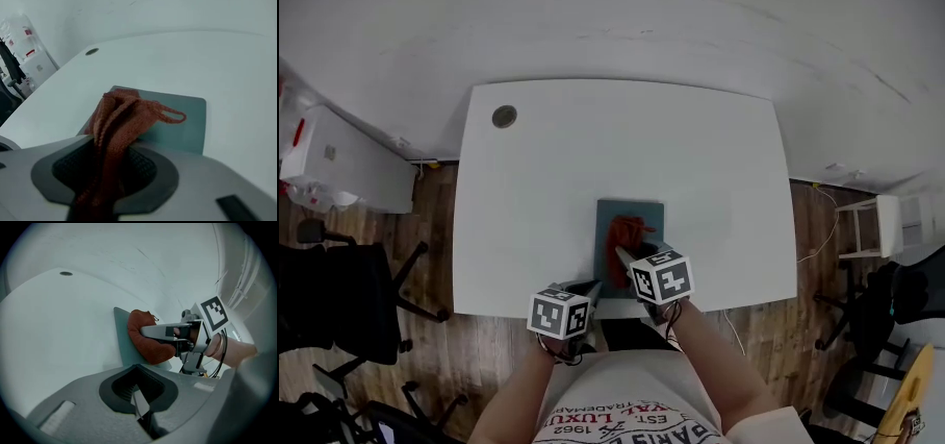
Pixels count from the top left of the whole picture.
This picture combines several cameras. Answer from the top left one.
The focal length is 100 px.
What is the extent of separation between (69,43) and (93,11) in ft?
1.158

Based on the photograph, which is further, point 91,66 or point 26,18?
point 26,18

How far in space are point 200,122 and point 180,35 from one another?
330 mm

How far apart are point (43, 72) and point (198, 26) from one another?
1.285m

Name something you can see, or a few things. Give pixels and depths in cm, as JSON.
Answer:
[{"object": "cloth", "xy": [120, 116], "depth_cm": 8.9}, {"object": "notebook", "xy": [187, 111], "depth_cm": 13.5}]

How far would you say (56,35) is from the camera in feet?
1.615

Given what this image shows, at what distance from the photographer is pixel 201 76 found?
182 mm

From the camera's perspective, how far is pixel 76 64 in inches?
13.18

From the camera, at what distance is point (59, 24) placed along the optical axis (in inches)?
16.23

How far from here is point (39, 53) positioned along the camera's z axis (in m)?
0.626

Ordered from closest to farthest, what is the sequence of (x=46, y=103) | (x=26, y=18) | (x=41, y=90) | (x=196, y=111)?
(x=196, y=111)
(x=46, y=103)
(x=41, y=90)
(x=26, y=18)

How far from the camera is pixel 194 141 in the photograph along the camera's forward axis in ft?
0.373

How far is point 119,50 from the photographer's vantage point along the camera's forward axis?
12.87 inches

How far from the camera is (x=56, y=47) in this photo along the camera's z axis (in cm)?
60.4

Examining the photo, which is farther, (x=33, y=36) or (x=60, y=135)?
(x=33, y=36)

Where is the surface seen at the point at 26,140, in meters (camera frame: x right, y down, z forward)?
(-0.234, 0.086, 0.150)

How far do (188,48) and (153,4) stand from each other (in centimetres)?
24.0

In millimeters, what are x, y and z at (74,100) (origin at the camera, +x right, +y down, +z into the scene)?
(-142, -19, 207)
